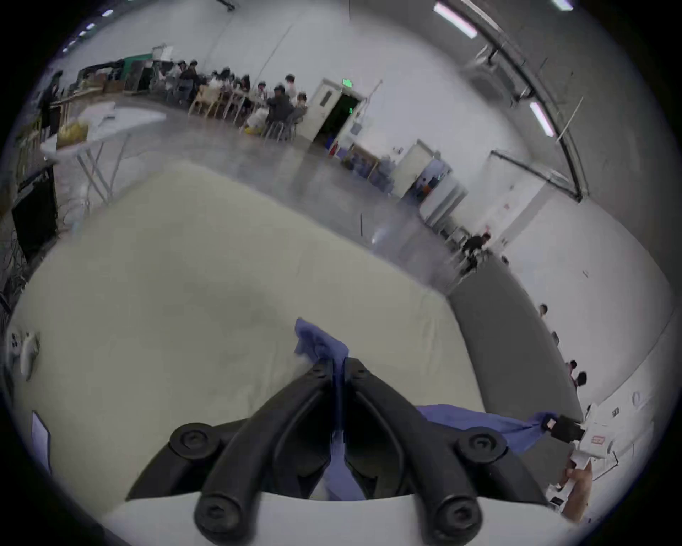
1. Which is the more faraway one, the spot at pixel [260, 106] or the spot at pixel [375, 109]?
The spot at pixel [375, 109]
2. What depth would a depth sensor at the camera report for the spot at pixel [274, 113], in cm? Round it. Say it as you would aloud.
Three hundred four centimetres
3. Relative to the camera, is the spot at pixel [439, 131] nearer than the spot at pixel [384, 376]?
No
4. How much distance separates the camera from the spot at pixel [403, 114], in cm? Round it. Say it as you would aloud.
Four hundred seventy-nine centimetres
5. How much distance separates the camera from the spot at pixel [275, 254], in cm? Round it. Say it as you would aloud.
Seventy-two centimetres
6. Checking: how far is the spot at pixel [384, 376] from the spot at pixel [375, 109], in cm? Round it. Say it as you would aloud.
Six hundred eighty-four centimetres
